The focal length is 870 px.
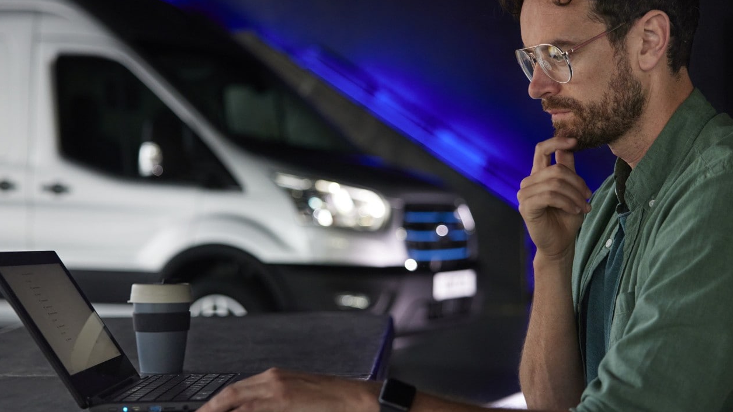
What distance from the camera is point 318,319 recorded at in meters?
2.03

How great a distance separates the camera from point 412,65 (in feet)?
23.5

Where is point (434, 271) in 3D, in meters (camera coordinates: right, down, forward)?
(0.32, 0.31, 4.07)

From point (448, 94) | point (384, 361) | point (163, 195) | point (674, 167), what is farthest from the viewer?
point (448, 94)

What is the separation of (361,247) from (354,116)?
384 centimetres

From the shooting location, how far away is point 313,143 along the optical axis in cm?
437

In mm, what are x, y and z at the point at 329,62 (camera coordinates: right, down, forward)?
(-312, -1220, 7367)

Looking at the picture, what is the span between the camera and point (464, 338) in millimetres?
5353

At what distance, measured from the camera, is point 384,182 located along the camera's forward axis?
13.3ft

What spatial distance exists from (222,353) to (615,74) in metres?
0.84

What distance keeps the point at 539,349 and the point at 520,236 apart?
529 cm

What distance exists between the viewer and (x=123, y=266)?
3.98m

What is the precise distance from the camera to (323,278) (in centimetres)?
388

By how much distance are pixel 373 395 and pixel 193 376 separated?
376 millimetres

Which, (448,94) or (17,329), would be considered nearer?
(17,329)

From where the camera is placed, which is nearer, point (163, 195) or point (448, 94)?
point (163, 195)

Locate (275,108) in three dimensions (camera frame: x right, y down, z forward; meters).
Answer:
(-0.45, -0.49, 4.37)

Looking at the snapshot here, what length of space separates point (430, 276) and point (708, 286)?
2995 millimetres

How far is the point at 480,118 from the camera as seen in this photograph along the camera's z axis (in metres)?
7.11

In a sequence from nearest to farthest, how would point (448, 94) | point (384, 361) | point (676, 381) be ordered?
point (676, 381)
point (384, 361)
point (448, 94)

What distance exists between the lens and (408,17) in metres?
7.05

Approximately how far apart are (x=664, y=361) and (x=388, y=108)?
21.5 ft

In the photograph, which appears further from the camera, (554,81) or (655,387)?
(554,81)
